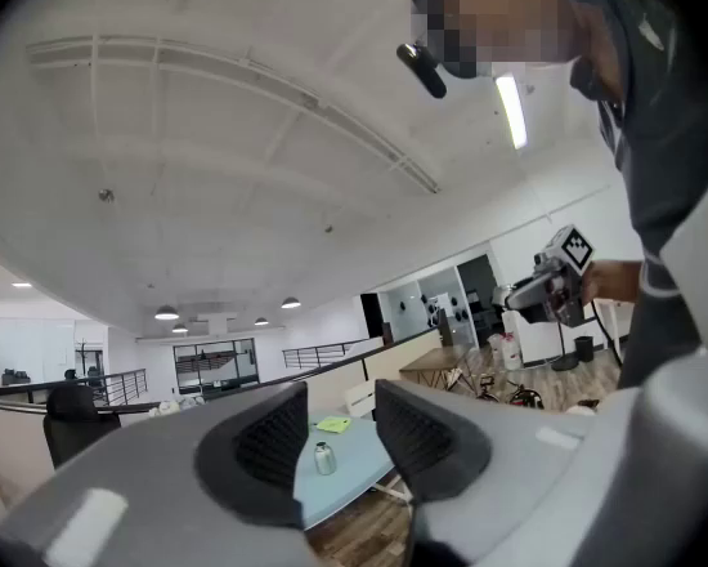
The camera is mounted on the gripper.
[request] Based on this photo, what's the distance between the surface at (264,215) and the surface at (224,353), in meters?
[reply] approx 5.625 meters
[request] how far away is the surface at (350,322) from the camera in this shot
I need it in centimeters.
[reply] Around 535.1 centimeters.
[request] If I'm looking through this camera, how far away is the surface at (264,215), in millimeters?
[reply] It's 3290 millimeters away.
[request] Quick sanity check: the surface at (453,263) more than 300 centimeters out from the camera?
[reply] yes
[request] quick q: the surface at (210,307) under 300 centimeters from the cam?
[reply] no
